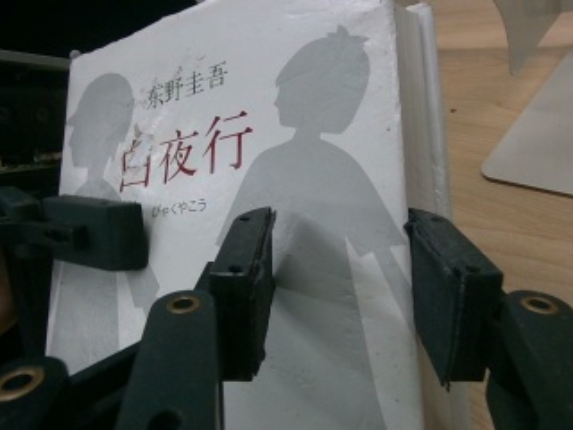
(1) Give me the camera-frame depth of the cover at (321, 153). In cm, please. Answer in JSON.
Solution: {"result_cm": 10.7}
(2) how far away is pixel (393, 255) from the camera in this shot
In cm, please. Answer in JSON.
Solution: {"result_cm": 9.2}
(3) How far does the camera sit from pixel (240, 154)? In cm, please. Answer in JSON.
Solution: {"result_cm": 12.7}
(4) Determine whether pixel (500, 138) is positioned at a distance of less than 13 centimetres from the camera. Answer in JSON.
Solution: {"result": false}
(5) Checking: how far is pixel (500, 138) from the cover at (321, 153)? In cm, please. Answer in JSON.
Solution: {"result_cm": 17.4}
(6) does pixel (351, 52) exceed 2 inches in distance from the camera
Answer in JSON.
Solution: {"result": true}
